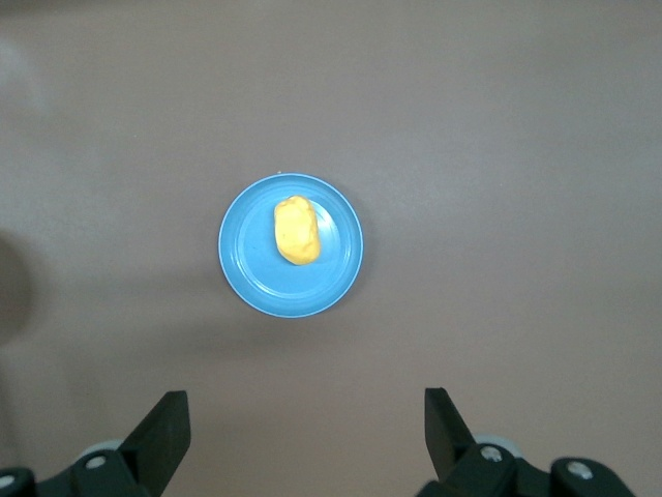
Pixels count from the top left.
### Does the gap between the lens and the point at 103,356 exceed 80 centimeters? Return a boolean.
false

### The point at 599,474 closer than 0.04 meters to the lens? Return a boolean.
false

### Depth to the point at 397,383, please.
58.2 centimeters

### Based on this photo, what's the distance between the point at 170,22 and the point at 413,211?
42.8 centimeters

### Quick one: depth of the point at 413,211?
56.7 centimeters

